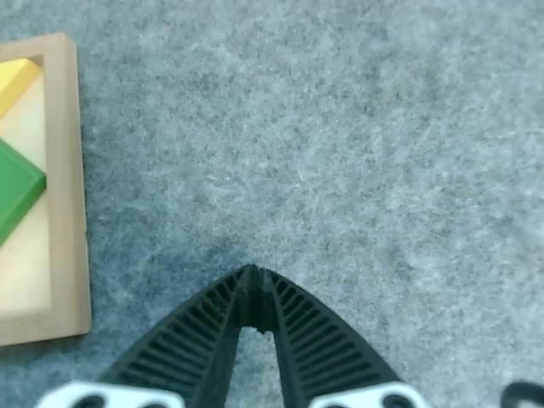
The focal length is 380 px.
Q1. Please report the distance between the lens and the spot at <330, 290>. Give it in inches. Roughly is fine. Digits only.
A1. 5

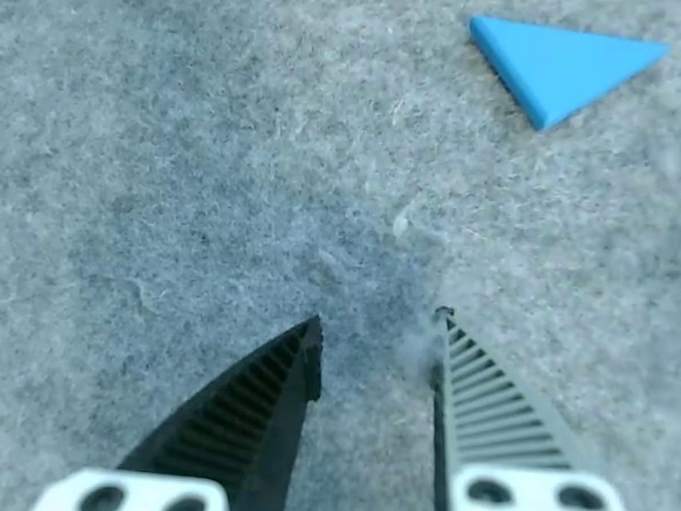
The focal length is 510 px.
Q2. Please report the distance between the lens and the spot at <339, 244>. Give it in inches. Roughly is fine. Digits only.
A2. 5

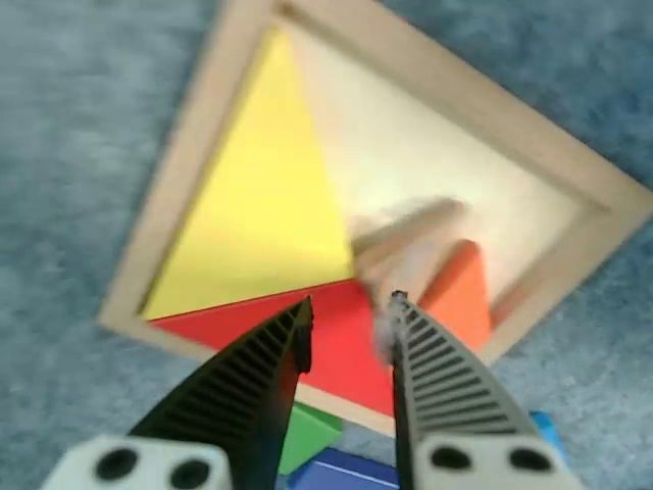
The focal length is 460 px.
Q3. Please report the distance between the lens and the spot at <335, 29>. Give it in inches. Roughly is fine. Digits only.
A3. 4

